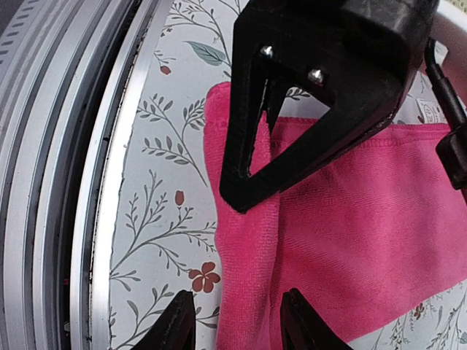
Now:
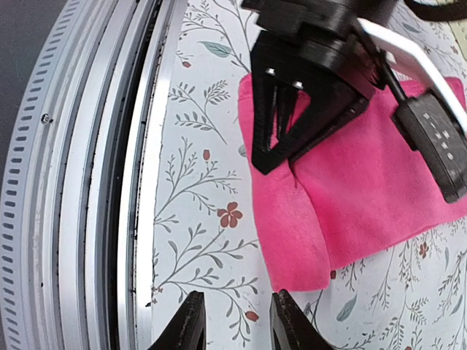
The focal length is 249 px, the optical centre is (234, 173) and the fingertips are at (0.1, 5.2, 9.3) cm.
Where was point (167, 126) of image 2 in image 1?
[132, 153]
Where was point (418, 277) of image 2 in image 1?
[409, 339]
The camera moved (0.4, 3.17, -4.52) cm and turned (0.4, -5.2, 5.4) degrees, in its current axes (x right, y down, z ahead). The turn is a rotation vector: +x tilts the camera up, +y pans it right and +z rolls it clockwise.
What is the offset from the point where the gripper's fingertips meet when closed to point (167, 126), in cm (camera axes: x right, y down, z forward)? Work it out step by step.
In image 1: (132, 153)
Lens distortion: small
With the camera's turn undone = (132, 153) rotated by (-0.4, 5.2, -5.4) degrees = (156, 164)
Shift in y = 164 − 126 = 38 px
Pixels from centre = 164 − 173 = -9 px
Depth = (focal length × move down − pixels from centre × move ahead) / shift = (249 × 3.17 − (-9) × (-4.52)) / 38 = (789.33 − 40.68) / 38 = 748.65 / 38 = 19.7 cm
Right of the camera ≈ -5.5 cm
Down from the camera ≈ -3.8 cm
From the fingertips = (right, down, depth) − fingertips = (-5.5, -3.8, 19.7) − (0.1, 5.2, 9.3) = (-5.6, -9.0, 10.4) cm
Between the fingers? no
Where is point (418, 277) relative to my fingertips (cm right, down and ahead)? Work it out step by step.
In image 1: (409, 339)
Lens distortion: too large to triangulate
Depth ≈ 17.3 cm
Right of the camera ≈ 17.0 cm
Down from the camera ≈ 9.7 cm
From the fingertips = (right, down, depth) − fingertips = (17.0, 9.7, 17.3) − (0.1, 5.2, 9.3) = (16.9, 4.5, 8.0) cm
Between the fingers? no
